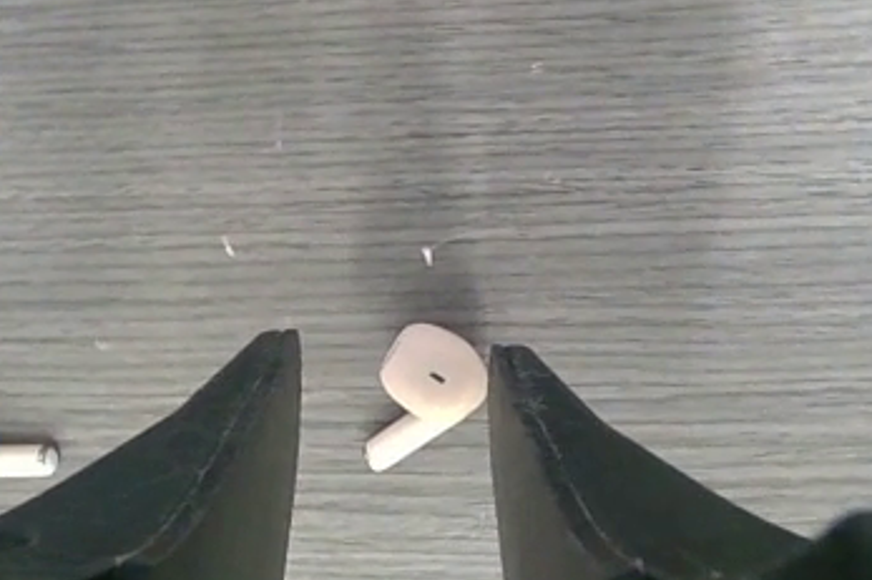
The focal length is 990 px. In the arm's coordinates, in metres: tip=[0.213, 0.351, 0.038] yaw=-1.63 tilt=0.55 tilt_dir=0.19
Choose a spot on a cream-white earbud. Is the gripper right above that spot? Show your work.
Cream-white earbud: at (436, 375)
Going straight down, the gripper lands at: (410, 319)
Error right in the picture: about 0.006 m
Error up in the picture: about -0.009 m
Picture right, in the arm's axes = (cos(yaw), sin(yaw)) = (cos(-1.63), sin(-1.63)) = (-0.059, -0.998)
Picture up, in the arm's axes = (-sin(yaw), cos(yaw)) = (0.998, -0.059)
Move = error right * picture right + error up * picture up = 0.006 * (-0.059, -0.998) + (-0.009) * (0.998, -0.059) = (-0.009, -0.005) m
Target = tip + move = (0.213, 0.351) + (-0.009, -0.005) = (0.204, 0.346) m
Distance to move = sqrt((-0.009)^2 + (-0.005)^2) = 0.010 m
Lined up (within 0.02 m)? 0.010 < 0.02, so yes
